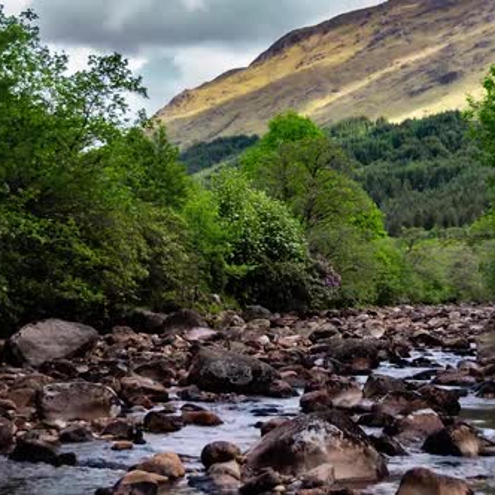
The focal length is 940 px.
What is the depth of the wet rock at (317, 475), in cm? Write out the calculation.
Edge pixels: (301, 476), (334, 476)
Actual span ≈ 34.6 cm
Span in pixels = 334 - 301 = 33 px
Depth = focal length · actual span / span in pixels = 940 · 34.6 / 33 = 985.6 cm
